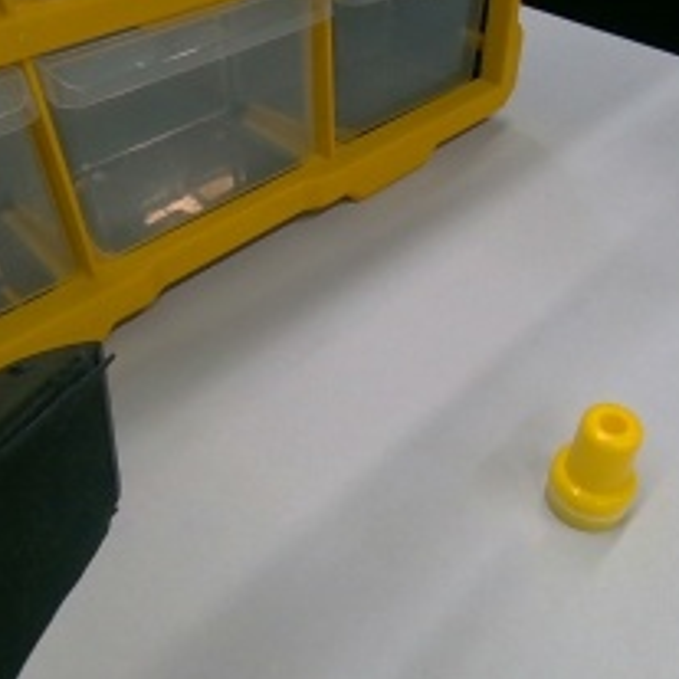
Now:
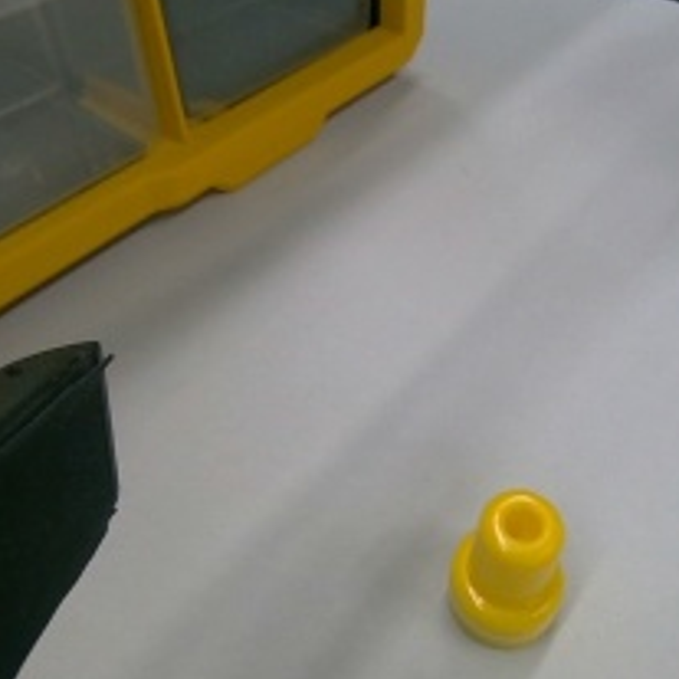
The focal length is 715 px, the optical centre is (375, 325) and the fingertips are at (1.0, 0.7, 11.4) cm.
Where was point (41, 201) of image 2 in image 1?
[225, 194]
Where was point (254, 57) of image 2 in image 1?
[384, 96]
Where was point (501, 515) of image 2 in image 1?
[596, 417]
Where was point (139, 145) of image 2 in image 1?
[295, 158]
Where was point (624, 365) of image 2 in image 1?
out of view
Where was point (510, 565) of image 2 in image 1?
[603, 453]
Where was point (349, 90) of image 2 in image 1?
[455, 127]
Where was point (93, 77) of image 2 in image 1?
[256, 104]
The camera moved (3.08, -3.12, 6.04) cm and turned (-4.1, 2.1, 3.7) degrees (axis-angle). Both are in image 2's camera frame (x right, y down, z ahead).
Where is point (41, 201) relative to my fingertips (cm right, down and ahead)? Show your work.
Match in image 1: (225, 194)
Lens distortion: small
Without the rotation = (225, 194) rotated by (4.1, -2.1, -3.7) degrees = (185, 150)
Disparity in x = 185 - 41 = 144 px
Pixels from centre = 185 - 375 = -190 px
Depth = (focal length · move right - pixels from centre · move ahead) / disparity = (715 · 3.08 - (-190) · 6.04) / 144 = (2202.2 - (-1147.6)) / 144 = 3349.8 / 144 = 23.3 cm
Right of the camera = (x - centre x) · depth / focal length = (41 - 375) · 23.3 / 715 = -10.9 cm
Down from the camera = (y - centre y) · depth / focal length = (201 - 325) · 23.3 / 715 = -4.0 cm
Offset = (right, down, depth) - fingertips = (-10.9, -4.0, 23.3) - (1.0, 0.7, 11.4) = (-11.9, -4.7, 11.9) cm
Is that point where the fingertips would close? no
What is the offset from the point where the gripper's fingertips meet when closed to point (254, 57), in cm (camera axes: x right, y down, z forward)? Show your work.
Match in image 1: (384, 96)
Lens distortion: small
Without the rotation = (384, 96) rotated by (4.1, -2.1, -3.7) degrees = (341, 39)
Disparity in x = 341 - 254 = 87 px
Pixels from centre = 341 - 375 = -34 px
Depth = (focal length · move right - pixels from centre · move ahead) / disparity = (715 · 3.08 - (-34) · 6.04) / 87 = (2202.2 - (-205.36)) / 87 = 2407.56 / 87 = 27.7 cm
Right of the camera = (x - centre x) · depth / focal length = (254 - 375) · 27.7 / 715 = -4.7 cm
Down from the camera = (y - centre y) · depth / focal length = (57 - 325) · 27.7 / 715 = -10.4 cm
Offset = (right, down, depth) - fingertips = (-4.7, -10.4, 27.7) - (1.0, 0.7, 11.4) = (-5.7, -11.1, 16.3) cm
Is that point where the fingertips would close? no
